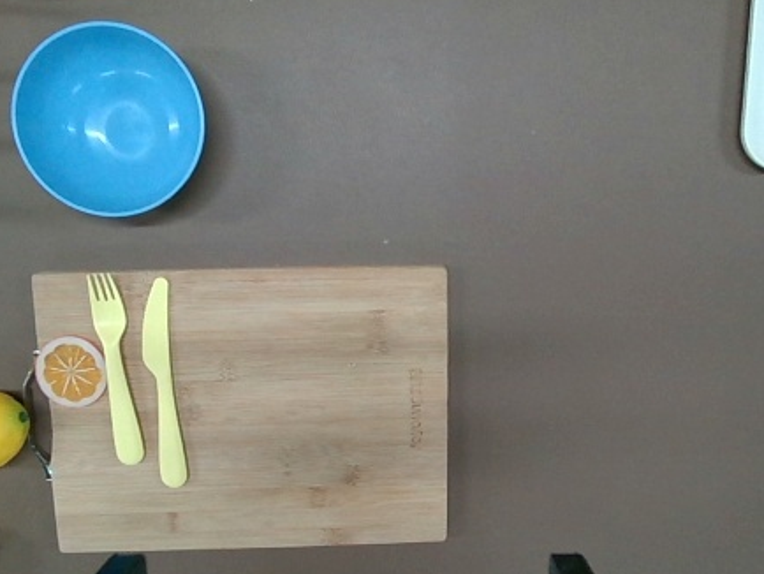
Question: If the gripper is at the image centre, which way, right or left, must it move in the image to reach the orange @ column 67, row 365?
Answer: Left

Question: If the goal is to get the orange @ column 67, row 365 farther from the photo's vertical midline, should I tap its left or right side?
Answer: Right

